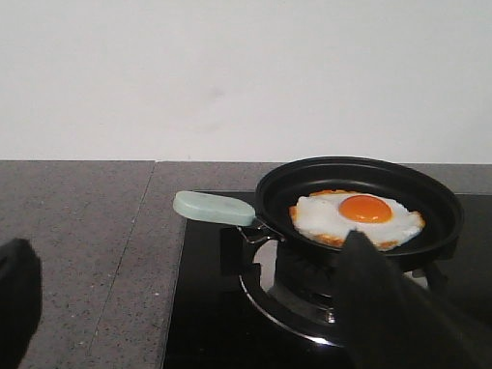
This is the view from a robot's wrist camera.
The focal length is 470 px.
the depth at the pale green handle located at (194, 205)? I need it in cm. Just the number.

34.1

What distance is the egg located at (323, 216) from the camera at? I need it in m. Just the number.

0.400

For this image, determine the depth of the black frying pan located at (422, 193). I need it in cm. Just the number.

42.3

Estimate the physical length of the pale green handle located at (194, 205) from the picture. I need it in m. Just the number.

0.062

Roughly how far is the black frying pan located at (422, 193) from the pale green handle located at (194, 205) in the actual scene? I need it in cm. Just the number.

21.7

